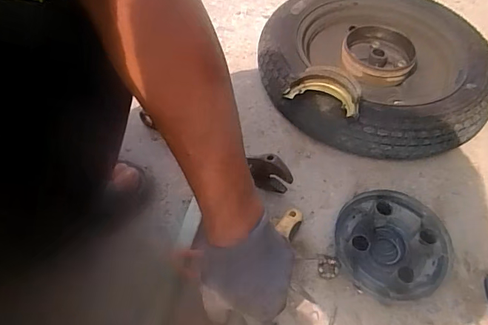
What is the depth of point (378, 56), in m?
0.776
